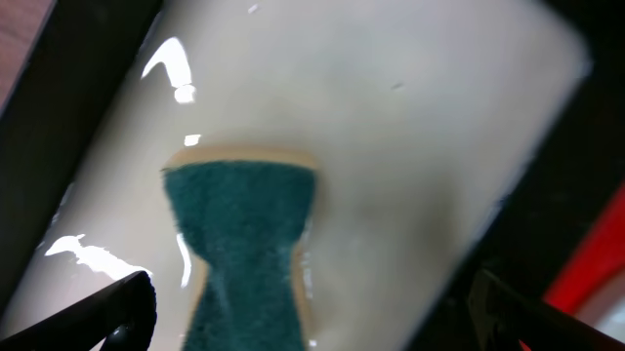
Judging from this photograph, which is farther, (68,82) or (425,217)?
(425,217)

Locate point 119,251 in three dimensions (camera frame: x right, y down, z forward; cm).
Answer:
(-8.4, 3.3, 13.6)

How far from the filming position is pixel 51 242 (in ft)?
0.434

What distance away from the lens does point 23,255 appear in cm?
12.6

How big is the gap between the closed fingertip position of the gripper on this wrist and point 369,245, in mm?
59

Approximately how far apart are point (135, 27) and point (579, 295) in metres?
0.240

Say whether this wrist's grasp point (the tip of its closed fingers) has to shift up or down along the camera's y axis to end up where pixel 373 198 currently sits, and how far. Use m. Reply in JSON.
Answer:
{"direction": "up", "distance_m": 0.024}

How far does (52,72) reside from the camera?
0.094 meters

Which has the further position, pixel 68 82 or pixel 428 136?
pixel 428 136

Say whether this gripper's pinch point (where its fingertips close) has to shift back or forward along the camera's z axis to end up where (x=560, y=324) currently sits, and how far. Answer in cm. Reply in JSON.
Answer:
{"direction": "back", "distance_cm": 3.2}

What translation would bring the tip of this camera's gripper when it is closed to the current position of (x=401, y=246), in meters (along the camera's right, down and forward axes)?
(0.043, -0.001, 0.054)

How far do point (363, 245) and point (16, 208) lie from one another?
0.440ft

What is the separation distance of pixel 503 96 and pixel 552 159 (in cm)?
3.7

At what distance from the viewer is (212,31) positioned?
0.125m

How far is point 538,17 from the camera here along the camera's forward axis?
0.445ft

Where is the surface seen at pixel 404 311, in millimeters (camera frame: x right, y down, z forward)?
(45, 67, 155)

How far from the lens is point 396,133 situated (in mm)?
139

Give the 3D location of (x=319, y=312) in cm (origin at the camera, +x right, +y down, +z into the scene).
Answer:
(0.3, 6.5, 15.1)

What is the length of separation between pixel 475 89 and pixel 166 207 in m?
0.144

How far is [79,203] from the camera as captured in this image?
131 mm

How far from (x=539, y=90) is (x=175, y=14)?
15.9 cm

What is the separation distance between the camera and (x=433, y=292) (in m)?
0.154

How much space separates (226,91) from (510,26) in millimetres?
125

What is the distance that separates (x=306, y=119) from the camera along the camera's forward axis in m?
0.135
